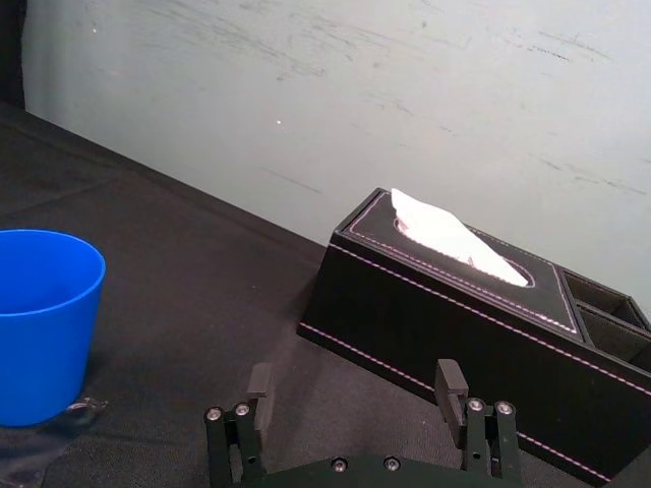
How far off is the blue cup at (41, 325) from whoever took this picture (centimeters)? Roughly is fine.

In this image, the depth of the blue cup at (41, 325) is roughly 16 cm.

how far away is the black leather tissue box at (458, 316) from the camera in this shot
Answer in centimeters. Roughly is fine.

Along the camera's viewing axis, the black leather tissue box at (458, 316) is 26 cm out.

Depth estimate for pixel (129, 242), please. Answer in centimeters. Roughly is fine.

The range from the camera to pixel (129, 242) is 35 cm.

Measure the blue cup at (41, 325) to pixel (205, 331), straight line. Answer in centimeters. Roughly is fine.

distance from the blue cup at (41, 325) to pixel (205, 331) is roughly 13 cm

